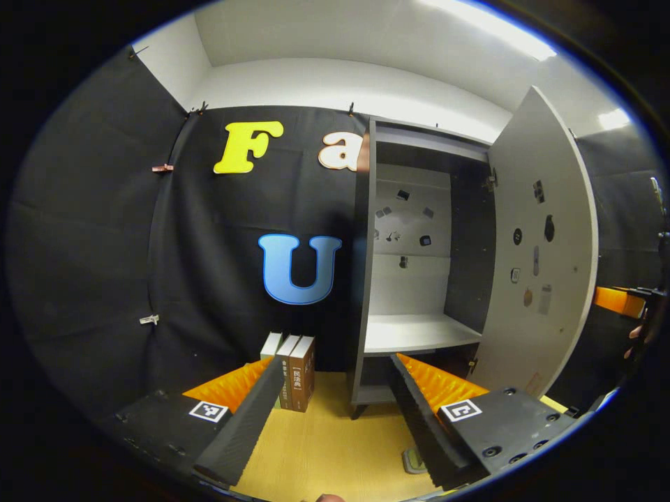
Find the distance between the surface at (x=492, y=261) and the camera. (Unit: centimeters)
51.6

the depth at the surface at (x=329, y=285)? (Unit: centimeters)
89.2

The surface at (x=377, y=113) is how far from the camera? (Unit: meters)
0.942

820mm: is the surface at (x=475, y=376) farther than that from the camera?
No

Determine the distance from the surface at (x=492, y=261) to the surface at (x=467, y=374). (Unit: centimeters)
39.2

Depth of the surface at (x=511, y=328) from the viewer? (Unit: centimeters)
37.6

